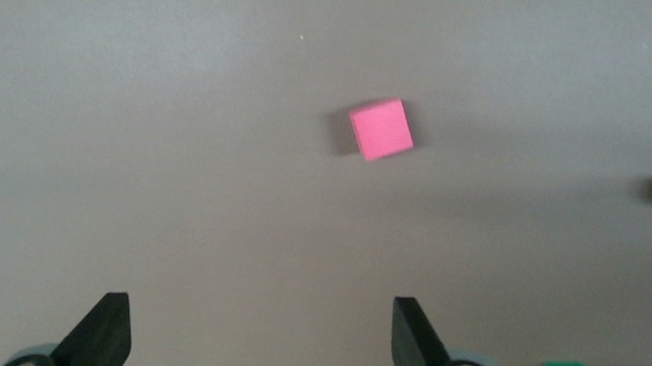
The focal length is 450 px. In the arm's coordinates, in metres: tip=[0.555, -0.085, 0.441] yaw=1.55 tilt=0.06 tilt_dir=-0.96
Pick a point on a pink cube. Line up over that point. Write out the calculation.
Pink cube: pixel (381, 128)
Going straight down, the gripper lands at: (299, 158)
Gap right in the image: about 0.101 m
Gap up in the image: about 0.042 m
Image right, in the arm's axes = (cos(yaw), sin(yaw)) = (cos(1.55), sin(1.55)) = (0.021, 1.000)
Image up, in the arm's axes = (-sin(yaw), cos(yaw)) = (-1.000, 0.021)
Move = gap right * image right + gap up * image up = 0.101 * (0.021, 1.000) + 0.042 * (-1.000, 0.021) = (-0.040, 0.102) m
New position = tip + move = (0.555, -0.085) + (-0.040, 0.102) = (0.515, 0.017) m
Length of the move = sqrt((-0.040)^2 + 0.102^2) = 0.110 m
Lined up before the move (within 0.02 m)? 0.110 >= 0.02, so no
